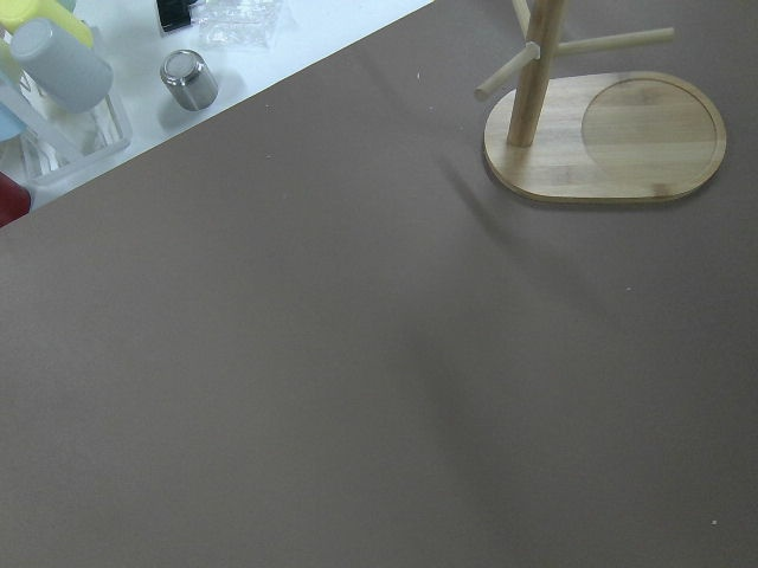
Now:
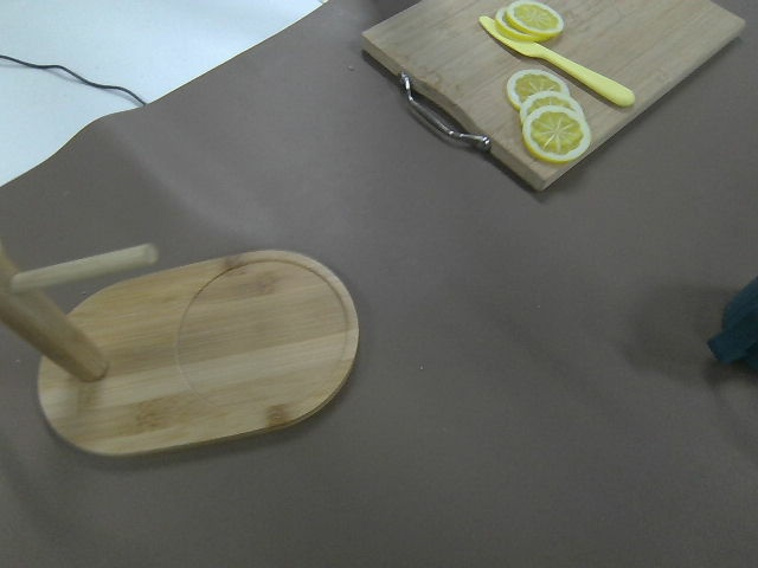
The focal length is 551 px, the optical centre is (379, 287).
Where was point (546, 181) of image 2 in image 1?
out of view
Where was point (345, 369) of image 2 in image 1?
[714, 167]
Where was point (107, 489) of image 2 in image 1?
[533, 219]
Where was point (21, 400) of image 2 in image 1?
[468, 154]
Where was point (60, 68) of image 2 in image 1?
out of view
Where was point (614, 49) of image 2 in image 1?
out of view
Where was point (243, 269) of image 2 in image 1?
[630, 83]
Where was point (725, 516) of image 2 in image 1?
out of view
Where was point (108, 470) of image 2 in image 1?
[533, 207]
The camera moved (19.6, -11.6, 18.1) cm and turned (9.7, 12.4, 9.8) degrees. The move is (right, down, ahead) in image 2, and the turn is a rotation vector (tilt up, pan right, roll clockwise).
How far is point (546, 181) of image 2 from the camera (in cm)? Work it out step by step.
Same point in image 1: out of view, so can't triangulate
Depth ≈ 46.0 cm
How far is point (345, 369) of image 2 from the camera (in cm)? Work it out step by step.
Same point in image 1: (714, 167)
Lens distortion: small
Without the rotation = (714, 167) rotated by (-9.7, -12.4, -9.8) degrees = (547, 230)
Disparity in x = 547 - 345 = 202 px
Pixels from centre = 547 - 379 = 168 px
Depth = (focal length × move right - pixels from centre × move ahead) / disparity = (551 × 19.6 - 168 × 18.1) / 202 = (10799.6 - 3040.8) / 202 = 7758.8 / 202 = 38.4 cm
